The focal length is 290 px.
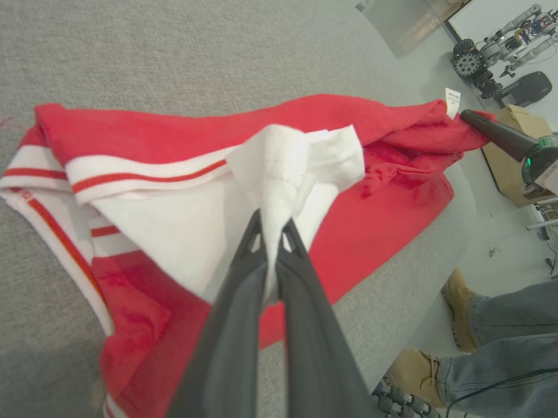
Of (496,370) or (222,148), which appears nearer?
(222,148)

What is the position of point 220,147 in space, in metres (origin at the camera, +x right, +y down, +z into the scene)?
(-0.034, -0.036, 0.162)

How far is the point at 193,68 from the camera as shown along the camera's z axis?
191 mm

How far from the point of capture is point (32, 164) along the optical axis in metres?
0.107

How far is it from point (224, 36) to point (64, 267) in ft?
0.676

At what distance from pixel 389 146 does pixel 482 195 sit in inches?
67.96

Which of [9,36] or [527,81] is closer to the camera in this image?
[9,36]

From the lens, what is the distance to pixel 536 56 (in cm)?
263.8

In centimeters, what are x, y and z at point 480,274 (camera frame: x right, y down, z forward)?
(88.0, 28.7, 127.1)

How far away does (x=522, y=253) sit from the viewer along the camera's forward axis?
1.698m

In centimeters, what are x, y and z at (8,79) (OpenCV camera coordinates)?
(-12.8, -6.2, 12.0)

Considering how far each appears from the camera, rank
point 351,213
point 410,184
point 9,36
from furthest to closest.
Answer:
point 410,184 > point 351,213 > point 9,36

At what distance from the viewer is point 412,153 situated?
0.995 feet

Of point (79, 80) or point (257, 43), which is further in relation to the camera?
point (257, 43)

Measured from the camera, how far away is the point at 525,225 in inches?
76.51

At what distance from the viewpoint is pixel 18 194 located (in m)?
0.108

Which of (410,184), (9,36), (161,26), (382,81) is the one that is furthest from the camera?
(382,81)

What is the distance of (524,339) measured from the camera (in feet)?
1.991

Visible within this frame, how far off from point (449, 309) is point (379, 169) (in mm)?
919

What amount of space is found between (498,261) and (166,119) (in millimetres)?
1755

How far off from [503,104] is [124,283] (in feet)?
12.973

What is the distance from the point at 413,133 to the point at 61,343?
31.5 centimetres

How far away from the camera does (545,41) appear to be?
251.3 cm
